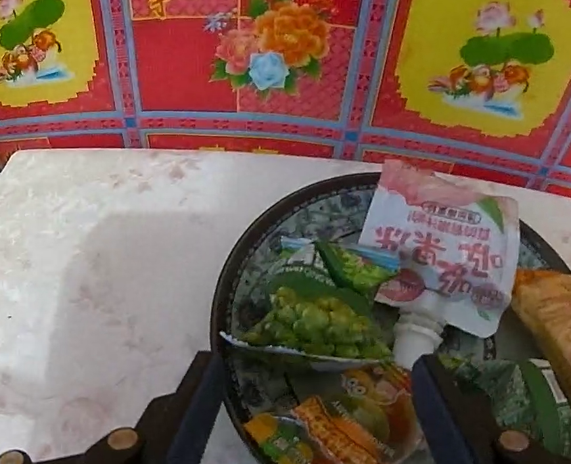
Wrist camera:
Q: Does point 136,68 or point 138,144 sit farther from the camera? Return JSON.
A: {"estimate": "point 138,144"}
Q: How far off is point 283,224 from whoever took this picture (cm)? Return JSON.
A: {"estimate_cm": 18.3}
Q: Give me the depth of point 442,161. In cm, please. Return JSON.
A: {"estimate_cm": 25.8}
